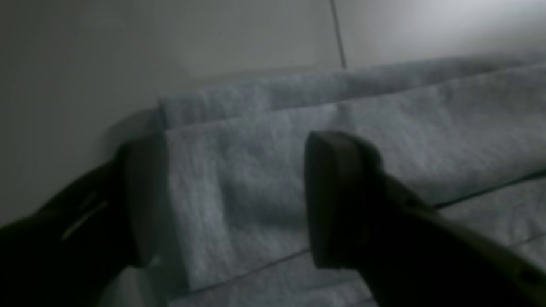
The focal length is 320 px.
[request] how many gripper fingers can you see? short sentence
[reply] Two gripper fingers are visible.
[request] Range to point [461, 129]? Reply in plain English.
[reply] 20.2cm, roughly.
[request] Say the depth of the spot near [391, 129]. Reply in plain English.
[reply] Close to 18.6cm.
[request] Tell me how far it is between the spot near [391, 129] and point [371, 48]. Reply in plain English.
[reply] Approximately 5.2cm.
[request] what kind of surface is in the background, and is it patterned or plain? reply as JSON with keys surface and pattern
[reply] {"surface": "smooth flat tabletop", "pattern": "plain"}
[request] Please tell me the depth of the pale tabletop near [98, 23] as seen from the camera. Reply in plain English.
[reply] Around 15.1cm.
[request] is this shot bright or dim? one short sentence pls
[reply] The shot is dim.
